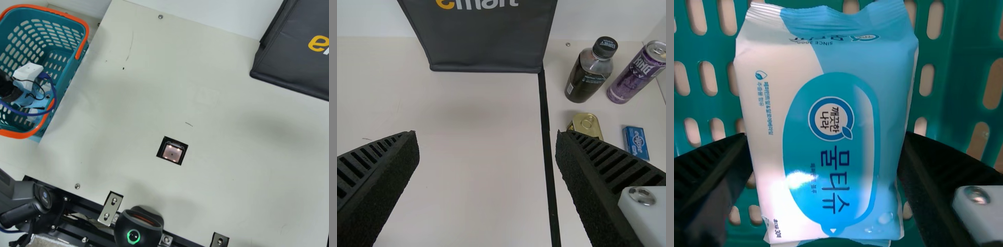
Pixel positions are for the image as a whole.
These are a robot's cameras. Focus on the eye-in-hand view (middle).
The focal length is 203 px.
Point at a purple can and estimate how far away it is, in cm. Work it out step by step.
Position in the image: (637, 71)
Opposite edges: (628, 63), (649, 81)
Size in pixels = sqrt((649 - 628)^2 + (81 - 63)^2) = 28 px
Actual size ≈ 5.4 cm
Distance from the camera = focal length * actual size / size in pixels = 203 * 5.4 / 28 = 39.1 cm
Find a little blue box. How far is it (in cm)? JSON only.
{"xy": [637, 143], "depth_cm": 44.2}
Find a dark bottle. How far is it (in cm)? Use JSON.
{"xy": [588, 74], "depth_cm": 40.5}
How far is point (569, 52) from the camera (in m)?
0.576
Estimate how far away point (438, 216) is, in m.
0.393
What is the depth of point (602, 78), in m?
0.411
